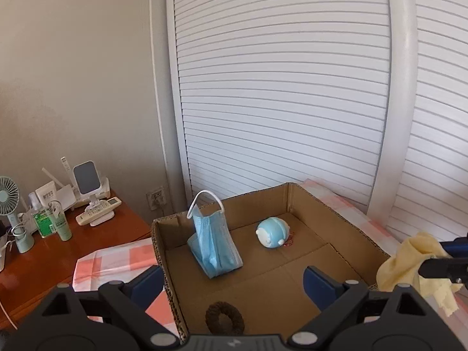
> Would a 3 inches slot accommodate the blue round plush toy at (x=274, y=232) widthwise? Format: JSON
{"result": true}
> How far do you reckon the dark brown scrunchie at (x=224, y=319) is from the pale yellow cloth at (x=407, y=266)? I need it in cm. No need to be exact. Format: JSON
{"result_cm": 20}
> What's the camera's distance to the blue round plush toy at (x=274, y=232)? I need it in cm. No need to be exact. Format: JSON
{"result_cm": 34}
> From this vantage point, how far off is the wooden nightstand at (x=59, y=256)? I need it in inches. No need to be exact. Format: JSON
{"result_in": 18}
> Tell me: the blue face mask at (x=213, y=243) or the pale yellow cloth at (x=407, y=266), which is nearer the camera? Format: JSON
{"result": "pale yellow cloth"}
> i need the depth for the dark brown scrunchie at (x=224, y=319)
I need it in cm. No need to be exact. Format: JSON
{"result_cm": 26}
